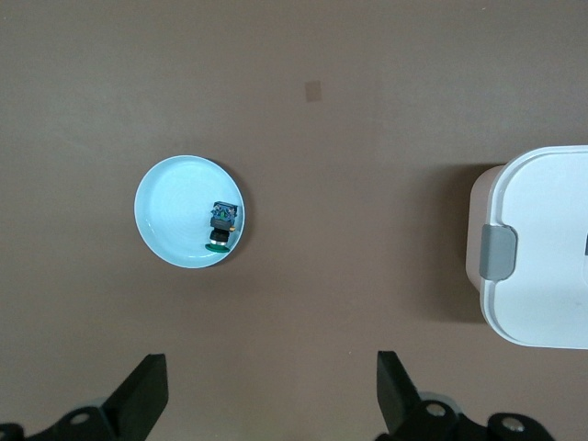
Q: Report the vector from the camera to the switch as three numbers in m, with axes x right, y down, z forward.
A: -0.119, 0.002, 0.560
